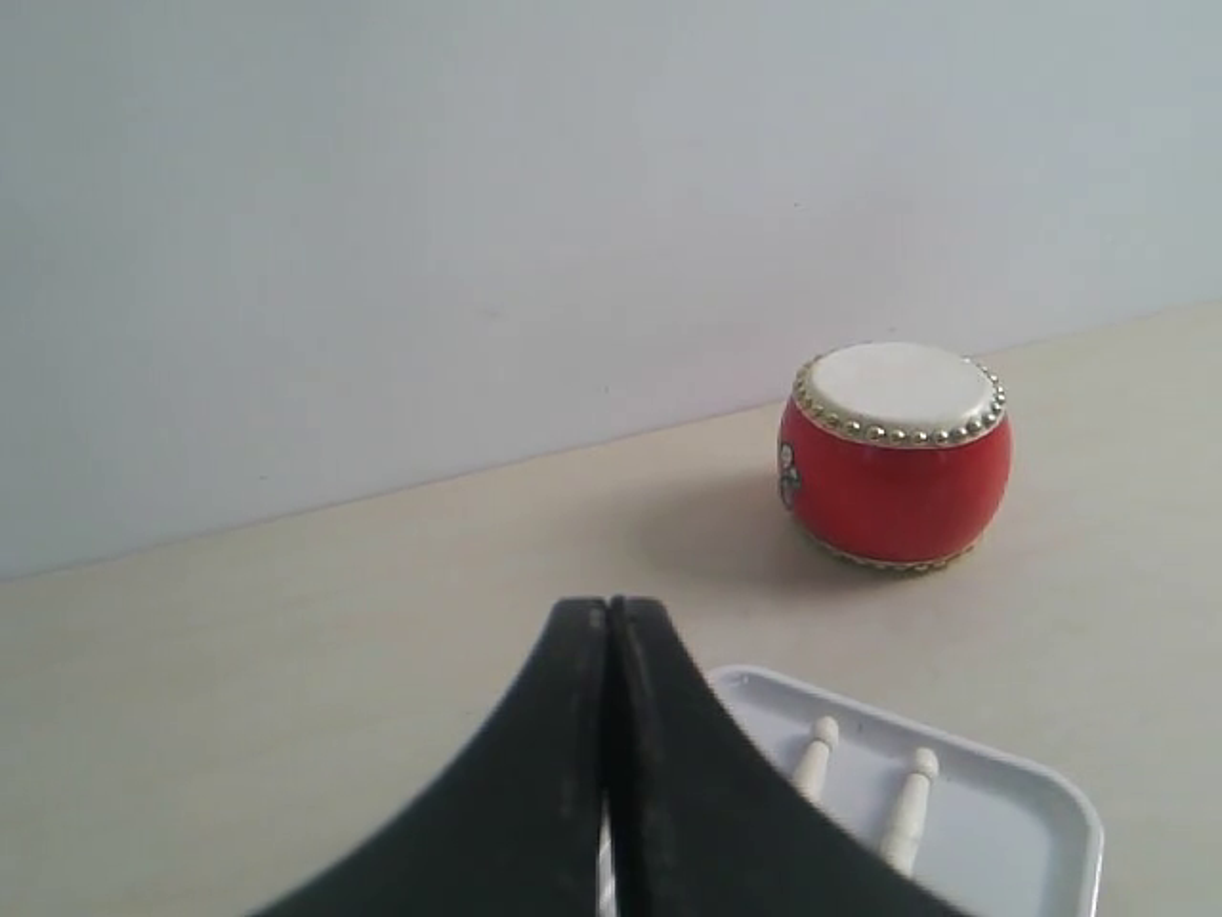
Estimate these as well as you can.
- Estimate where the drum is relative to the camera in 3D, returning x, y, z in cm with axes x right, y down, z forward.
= 16.2, 1.6, 53.6
